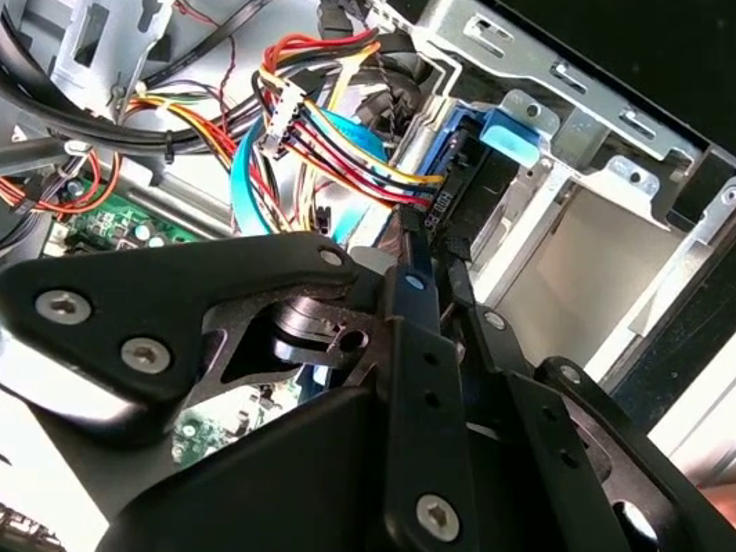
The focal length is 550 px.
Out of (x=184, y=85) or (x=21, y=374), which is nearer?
(x=21, y=374)

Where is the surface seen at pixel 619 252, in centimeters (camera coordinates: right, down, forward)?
(9.9, -0.9, 21.2)

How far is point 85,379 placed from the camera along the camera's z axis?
0.065 m

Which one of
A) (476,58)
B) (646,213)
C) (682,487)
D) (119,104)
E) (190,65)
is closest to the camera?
(682,487)

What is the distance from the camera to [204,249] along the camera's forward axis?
3.74 inches

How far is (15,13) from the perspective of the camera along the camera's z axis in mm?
282

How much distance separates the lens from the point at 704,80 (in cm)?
13.2

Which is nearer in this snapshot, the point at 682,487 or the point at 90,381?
the point at 90,381

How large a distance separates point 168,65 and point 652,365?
275 millimetres

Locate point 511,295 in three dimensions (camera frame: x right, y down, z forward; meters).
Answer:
(0.086, 0.012, 0.325)

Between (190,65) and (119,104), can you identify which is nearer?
(119,104)

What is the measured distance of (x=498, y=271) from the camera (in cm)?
17.2

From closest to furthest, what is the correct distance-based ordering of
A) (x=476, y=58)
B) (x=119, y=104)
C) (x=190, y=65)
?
1. (x=476, y=58)
2. (x=119, y=104)
3. (x=190, y=65)

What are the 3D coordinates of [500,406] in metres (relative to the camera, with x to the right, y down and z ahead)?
(0.024, 0.023, 0.096)

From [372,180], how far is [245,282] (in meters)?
0.088

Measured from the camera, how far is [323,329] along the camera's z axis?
11.0 cm

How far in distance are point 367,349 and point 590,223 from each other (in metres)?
0.195

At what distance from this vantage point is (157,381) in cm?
6.8

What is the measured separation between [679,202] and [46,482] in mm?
155

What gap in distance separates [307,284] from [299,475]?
4.2 centimetres

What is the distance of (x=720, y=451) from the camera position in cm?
36.7

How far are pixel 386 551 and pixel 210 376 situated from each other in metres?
0.052

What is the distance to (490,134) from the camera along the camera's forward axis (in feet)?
0.492
